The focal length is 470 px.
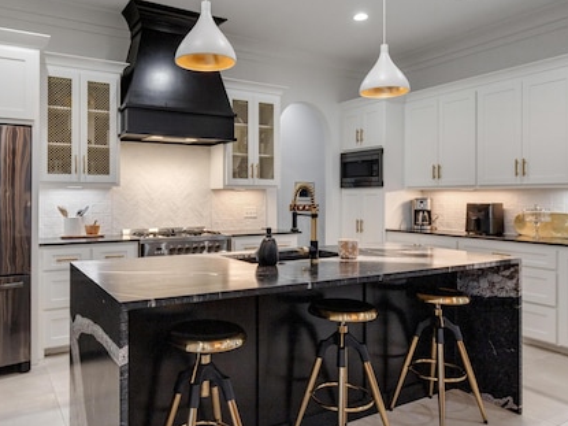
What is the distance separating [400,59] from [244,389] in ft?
15.7

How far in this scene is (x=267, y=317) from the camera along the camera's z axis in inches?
100.0

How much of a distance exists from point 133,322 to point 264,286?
0.64m

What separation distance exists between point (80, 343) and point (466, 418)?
2.24 metres

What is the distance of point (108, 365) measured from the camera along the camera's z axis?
6.00 ft

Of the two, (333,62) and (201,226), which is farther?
(333,62)

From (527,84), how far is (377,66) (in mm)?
2206

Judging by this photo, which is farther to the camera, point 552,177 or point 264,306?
point 552,177

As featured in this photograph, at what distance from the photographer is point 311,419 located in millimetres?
2719

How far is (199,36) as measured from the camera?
2278mm

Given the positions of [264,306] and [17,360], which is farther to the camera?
[17,360]

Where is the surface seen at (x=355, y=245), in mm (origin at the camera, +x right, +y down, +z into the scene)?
(401, 183, 2819)

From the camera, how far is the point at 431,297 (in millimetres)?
2849

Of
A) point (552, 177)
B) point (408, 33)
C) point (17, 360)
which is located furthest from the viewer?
point (408, 33)

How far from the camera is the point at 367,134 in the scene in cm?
572

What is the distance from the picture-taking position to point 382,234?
5556 millimetres

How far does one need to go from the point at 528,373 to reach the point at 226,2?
12.6 feet

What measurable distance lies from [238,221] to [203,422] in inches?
130

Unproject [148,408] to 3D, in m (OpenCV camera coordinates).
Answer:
(-0.62, 0.89, 2.19)

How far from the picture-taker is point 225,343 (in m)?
1.96

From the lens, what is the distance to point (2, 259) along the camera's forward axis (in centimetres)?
324

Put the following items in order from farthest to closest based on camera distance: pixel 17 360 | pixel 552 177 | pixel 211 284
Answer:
pixel 552 177 > pixel 17 360 > pixel 211 284

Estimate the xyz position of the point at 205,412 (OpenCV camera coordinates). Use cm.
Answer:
(-39, 97, 237)
